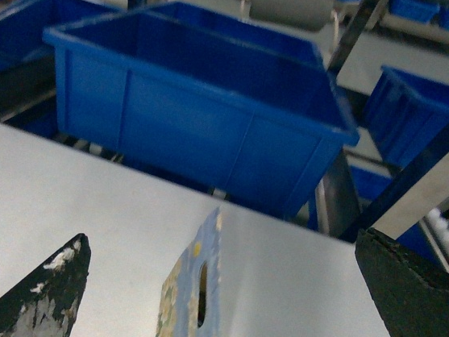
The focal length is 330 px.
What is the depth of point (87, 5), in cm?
116.8
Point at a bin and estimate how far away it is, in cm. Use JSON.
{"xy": [249, 122], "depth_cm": 45.2}
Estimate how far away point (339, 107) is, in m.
0.51
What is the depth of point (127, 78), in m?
0.46
